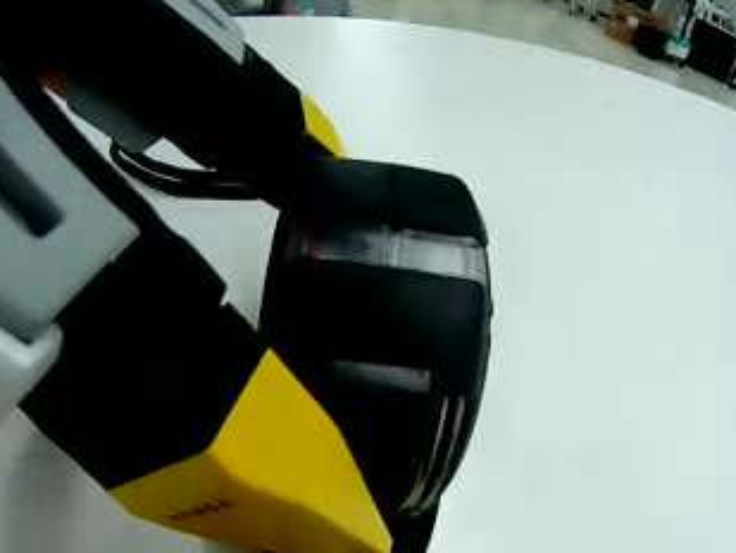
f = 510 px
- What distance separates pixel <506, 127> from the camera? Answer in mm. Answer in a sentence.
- Seen from the camera, pixel <506, 127> lies at a depth of 318 mm.
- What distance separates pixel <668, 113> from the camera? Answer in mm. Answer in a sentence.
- Seen from the camera, pixel <668, 113> lies at a depth of 425 mm.
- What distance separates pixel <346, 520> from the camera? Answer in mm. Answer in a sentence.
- Seen from the camera, pixel <346, 520> lies at a depth of 68 mm.
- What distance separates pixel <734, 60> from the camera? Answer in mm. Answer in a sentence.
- Seen from the camera, pixel <734, 60> lies at a depth of 3508 mm.
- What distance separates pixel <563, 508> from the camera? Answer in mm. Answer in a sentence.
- Seen from the camera, pixel <563, 508> lies at a depth of 139 mm.
